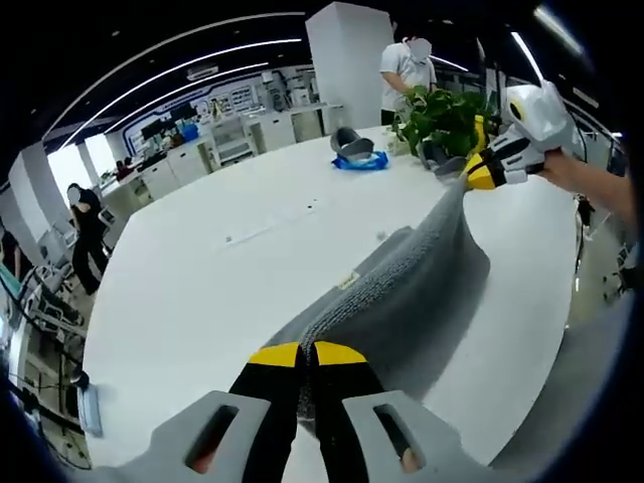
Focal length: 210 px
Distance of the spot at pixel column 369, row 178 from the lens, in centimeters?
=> 57.3 centimeters
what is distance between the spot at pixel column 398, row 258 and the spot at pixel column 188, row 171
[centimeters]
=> 267.1 centimeters
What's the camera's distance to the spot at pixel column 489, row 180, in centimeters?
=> 19.1 centimeters
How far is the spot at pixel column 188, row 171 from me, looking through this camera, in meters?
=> 2.125 meters
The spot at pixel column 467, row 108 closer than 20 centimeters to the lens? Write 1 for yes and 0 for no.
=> 0
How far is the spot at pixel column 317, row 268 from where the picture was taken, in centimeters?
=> 34.9 centimeters
